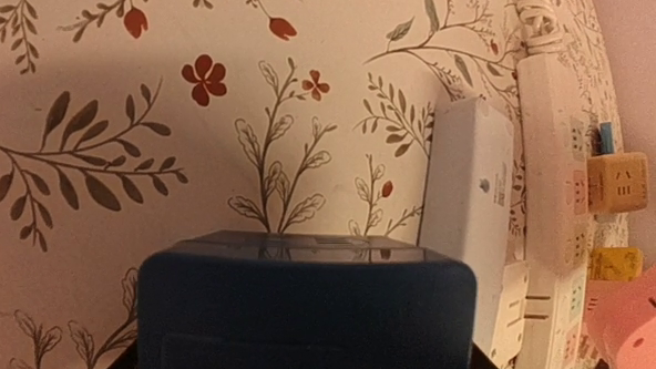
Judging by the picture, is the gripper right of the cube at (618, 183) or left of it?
left
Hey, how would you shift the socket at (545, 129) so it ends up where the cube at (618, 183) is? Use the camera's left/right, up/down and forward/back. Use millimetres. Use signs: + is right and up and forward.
[+127, -49, +37]
